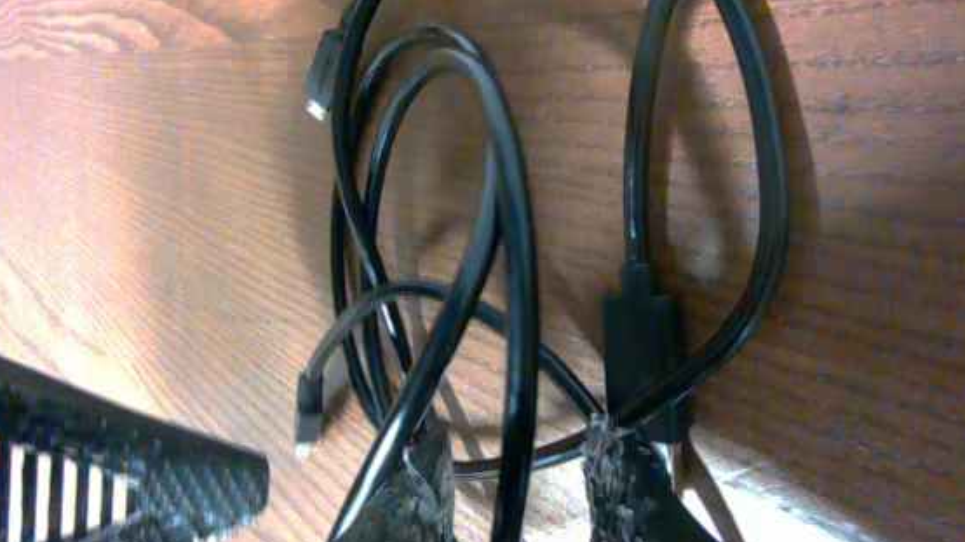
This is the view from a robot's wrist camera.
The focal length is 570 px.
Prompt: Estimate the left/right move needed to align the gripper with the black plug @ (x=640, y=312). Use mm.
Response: Right by 24 mm

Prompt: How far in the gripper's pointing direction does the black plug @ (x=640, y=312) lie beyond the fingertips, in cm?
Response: 1.8 cm

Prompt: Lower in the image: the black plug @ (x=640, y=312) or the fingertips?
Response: The fingertips

